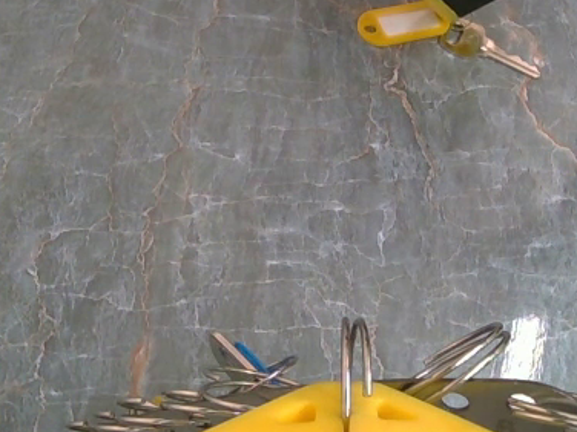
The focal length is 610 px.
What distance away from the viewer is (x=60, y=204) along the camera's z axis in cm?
23.5

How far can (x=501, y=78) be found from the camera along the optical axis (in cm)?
28.5

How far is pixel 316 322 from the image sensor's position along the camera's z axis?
22.4cm

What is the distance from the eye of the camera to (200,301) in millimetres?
224

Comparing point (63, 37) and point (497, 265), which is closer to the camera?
point (497, 265)

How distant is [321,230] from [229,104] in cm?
7.0

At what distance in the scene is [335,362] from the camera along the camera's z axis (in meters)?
0.22

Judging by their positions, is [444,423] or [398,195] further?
[398,195]

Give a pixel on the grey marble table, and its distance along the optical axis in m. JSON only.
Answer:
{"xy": [85, 143], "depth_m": 0.247}

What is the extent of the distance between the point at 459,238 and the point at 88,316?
14.5cm

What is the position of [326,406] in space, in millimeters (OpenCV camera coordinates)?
(5, 26, 83)

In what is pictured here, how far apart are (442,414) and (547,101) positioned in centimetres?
24.3

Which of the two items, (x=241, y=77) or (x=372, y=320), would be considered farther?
(x=241, y=77)

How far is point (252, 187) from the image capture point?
24.6 centimetres

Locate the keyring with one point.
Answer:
[347, 360]

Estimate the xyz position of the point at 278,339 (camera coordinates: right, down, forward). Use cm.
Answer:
(-0.3, 4.4, 22.0)

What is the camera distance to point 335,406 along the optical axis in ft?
0.27

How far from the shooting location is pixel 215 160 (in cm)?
25.0

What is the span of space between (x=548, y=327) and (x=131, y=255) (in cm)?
16.3
